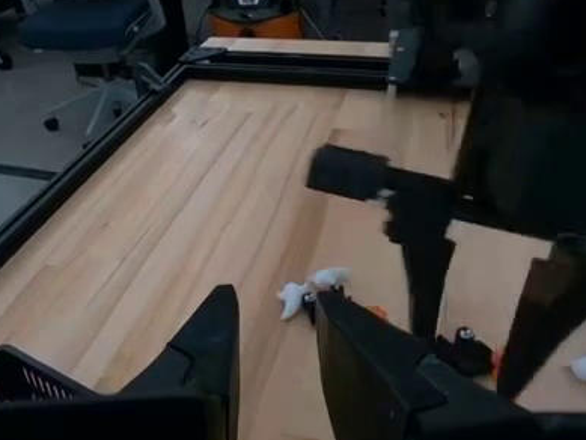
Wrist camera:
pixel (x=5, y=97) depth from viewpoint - 303.2 centimeters.
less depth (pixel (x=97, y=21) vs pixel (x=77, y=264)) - Pixel (x=77, y=264).
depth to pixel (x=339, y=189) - 21.5 centimeters.
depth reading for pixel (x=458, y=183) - 20.8 centimeters.
